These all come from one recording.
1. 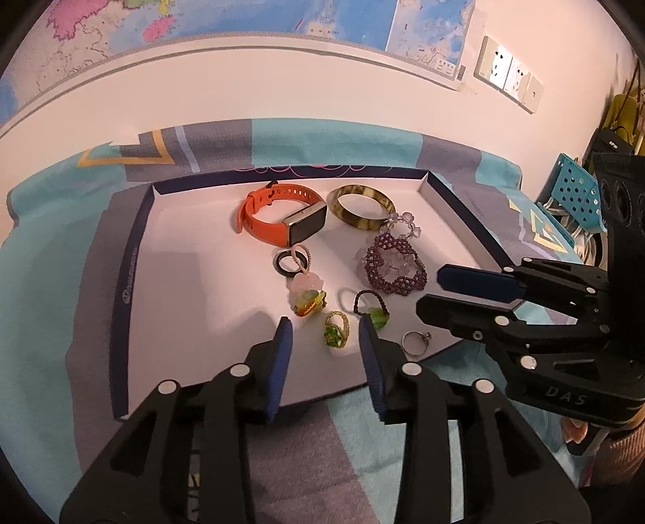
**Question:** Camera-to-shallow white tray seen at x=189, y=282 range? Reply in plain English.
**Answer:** The camera is separated from the shallow white tray seen at x=189, y=282 by 0.148 m.

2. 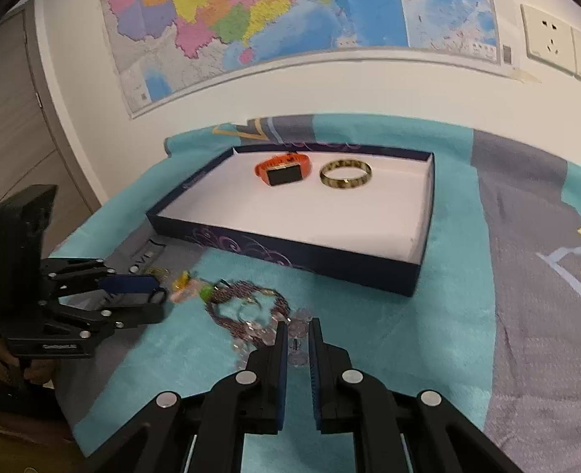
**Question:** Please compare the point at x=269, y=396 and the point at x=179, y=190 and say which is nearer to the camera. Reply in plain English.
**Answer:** In the depth comparison of the point at x=269, y=396 and the point at x=179, y=190, the closer one is the point at x=269, y=396.

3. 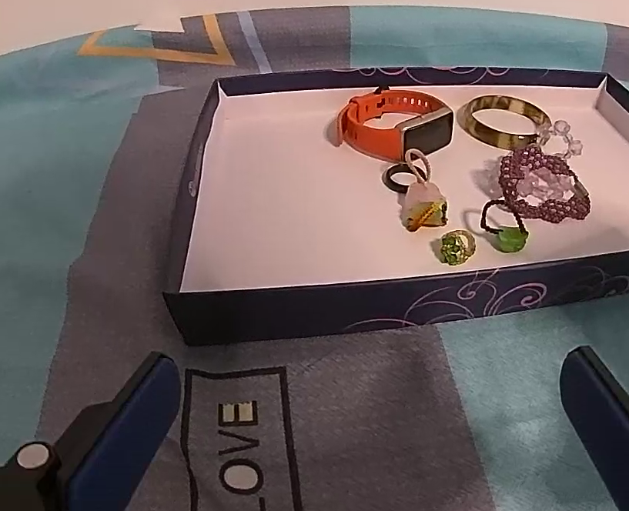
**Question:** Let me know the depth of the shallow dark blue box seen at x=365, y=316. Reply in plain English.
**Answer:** The shallow dark blue box seen at x=365, y=316 sits 0.180 m from the camera.

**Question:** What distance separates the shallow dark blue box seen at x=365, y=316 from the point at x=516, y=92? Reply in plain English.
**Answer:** Measured in 3D, the distance from the shallow dark blue box seen at x=365, y=316 to the point at x=516, y=92 is 0.228 m.

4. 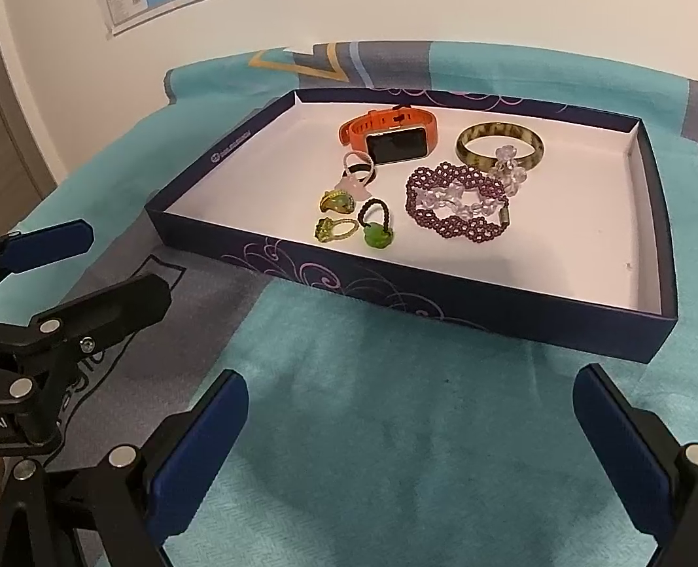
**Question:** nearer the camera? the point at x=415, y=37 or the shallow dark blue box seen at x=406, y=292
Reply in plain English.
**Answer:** Weighing the point at x=415, y=37 against the shallow dark blue box seen at x=406, y=292 for camera distance, the nearer is the shallow dark blue box seen at x=406, y=292.

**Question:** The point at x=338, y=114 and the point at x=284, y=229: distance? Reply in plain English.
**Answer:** The distance separating the point at x=338, y=114 and the point at x=284, y=229 is roughly 0.148 m.

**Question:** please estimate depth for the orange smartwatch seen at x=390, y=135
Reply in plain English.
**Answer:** In this image, the depth of the orange smartwatch seen at x=390, y=135 is roughly 0.253 m.

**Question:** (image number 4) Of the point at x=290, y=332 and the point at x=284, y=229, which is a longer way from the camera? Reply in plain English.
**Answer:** From the camera's viewpoint, the farther of the point at x=290, y=332 and the point at x=284, y=229 is the point at x=284, y=229.

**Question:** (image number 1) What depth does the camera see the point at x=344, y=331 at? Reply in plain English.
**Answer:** The camera sees the point at x=344, y=331 at a depth of 0.145 m.

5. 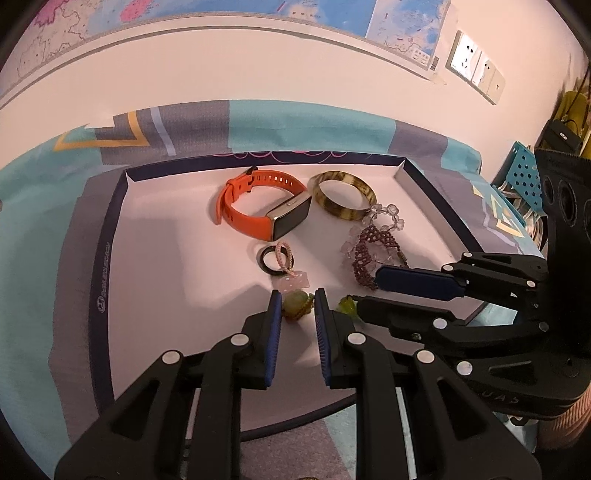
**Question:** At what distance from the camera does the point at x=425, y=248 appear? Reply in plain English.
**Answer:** The point at x=425, y=248 appears at a camera distance of 0.193 m.

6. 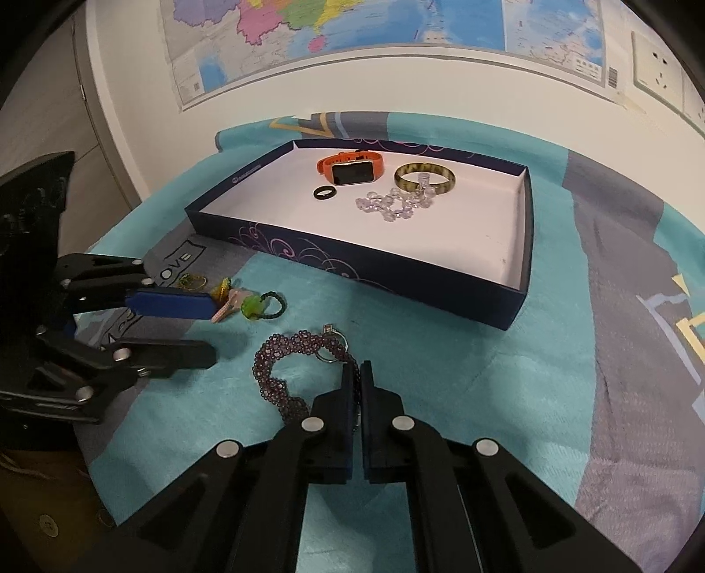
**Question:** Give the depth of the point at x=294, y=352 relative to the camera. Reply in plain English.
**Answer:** The depth of the point at x=294, y=352 is 0.144 m.

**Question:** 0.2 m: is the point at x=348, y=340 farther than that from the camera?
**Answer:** No

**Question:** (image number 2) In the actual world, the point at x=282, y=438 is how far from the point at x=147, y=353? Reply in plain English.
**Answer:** The straight-line distance between the point at x=282, y=438 and the point at x=147, y=353 is 0.125 m.

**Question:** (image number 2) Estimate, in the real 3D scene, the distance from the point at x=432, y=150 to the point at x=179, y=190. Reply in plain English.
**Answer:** In the real scene, the point at x=432, y=150 and the point at x=179, y=190 are separated by 0.360 m, point to point.

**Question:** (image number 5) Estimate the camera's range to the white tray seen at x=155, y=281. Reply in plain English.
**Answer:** The camera is separated from the white tray seen at x=155, y=281 by 0.121 m.

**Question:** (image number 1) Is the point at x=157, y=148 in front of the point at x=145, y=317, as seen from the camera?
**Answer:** No

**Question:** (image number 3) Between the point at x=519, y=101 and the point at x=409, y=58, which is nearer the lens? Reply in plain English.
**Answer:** Comparing the point at x=409, y=58 with the point at x=519, y=101, the nearer to the camera is the point at x=519, y=101.

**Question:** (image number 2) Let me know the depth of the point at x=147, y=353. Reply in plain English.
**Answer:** Relative to the camera, the point at x=147, y=353 sits at a depth of 0.163 m.

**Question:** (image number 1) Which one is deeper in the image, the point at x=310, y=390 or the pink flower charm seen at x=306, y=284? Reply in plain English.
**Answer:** Comparing how far the pink flower charm seen at x=306, y=284 and the point at x=310, y=390 are from the camera, the farther is the pink flower charm seen at x=306, y=284.

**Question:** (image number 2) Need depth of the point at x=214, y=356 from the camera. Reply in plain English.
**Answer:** The point at x=214, y=356 lies at roughly 0.153 m from the camera.

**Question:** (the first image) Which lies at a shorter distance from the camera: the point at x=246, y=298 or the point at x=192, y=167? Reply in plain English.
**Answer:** From the camera's viewpoint, the closer of the point at x=246, y=298 and the point at x=192, y=167 is the point at x=246, y=298.

